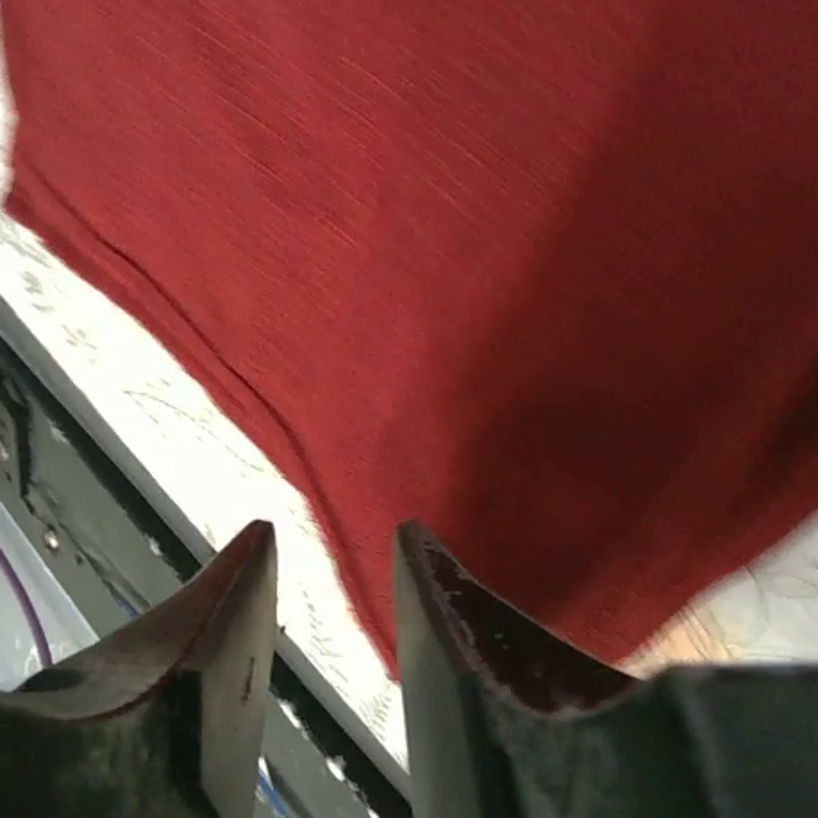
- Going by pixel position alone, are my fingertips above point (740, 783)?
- Yes.
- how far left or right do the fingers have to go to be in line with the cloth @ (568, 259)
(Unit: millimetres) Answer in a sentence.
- The horizontal offset in the image from the tool tip to the cloth @ (568, 259) is 40mm right.
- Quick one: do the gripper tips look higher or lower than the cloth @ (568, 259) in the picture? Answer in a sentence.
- In the picture, the gripper tips appear lower than the cloth @ (568, 259).
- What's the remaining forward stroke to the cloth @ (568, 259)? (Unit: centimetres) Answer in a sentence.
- In the pointing direction, the distance still to close between the jaws and the cloth @ (568, 259) is 2.6cm.
